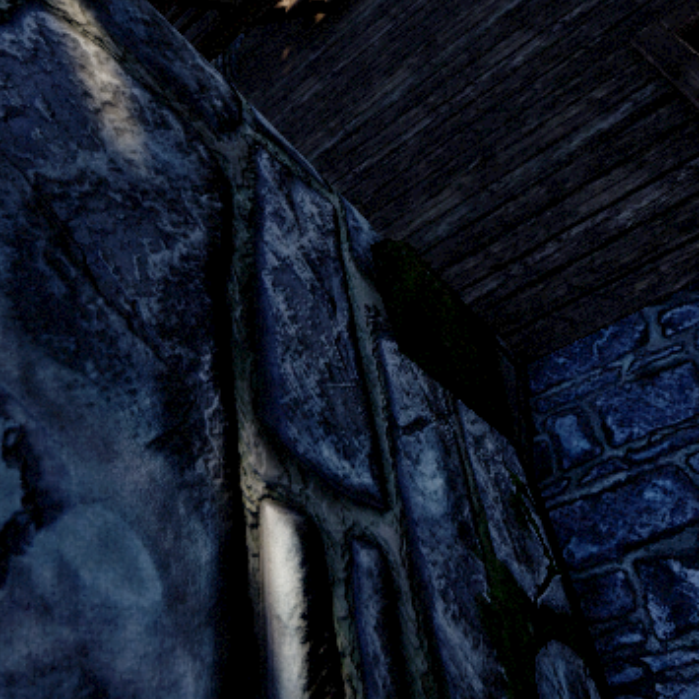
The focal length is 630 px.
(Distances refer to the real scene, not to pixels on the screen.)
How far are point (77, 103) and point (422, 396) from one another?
46.5 inches

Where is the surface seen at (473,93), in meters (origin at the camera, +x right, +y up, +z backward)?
(0.74, 1.57, -3.80)

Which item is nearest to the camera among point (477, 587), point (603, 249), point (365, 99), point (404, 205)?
point (477, 587)

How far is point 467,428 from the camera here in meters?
2.04

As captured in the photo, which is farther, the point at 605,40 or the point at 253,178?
the point at 605,40

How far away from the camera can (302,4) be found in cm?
565

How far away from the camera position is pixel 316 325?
1.49m

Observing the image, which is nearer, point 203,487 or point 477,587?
point 203,487

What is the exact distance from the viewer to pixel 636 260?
8.53 feet

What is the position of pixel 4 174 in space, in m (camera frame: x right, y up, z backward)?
(-0.51, 0.26, -0.87)

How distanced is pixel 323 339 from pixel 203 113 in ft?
2.15

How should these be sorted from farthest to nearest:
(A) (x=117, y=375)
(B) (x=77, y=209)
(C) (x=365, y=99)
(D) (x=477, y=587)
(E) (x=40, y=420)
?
1. (C) (x=365, y=99)
2. (D) (x=477, y=587)
3. (B) (x=77, y=209)
4. (A) (x=117, y=375)
5. (E) (x=40, y=420)

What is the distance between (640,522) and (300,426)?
145 cm

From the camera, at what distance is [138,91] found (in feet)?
4.31

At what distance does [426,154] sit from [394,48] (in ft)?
4.64

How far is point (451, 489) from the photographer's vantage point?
1.70 metres

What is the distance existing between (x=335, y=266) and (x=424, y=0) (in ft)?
12.9

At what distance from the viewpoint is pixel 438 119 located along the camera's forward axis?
3900 millimetres

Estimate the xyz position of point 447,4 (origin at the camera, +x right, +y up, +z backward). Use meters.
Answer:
(0.71, 2.53, -4.51)

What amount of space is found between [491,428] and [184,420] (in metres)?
1.49

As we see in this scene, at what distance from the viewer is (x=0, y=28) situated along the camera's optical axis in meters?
1.02

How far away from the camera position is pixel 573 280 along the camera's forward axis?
2.73 metres

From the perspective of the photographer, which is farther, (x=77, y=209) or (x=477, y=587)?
(x=477, y=587)
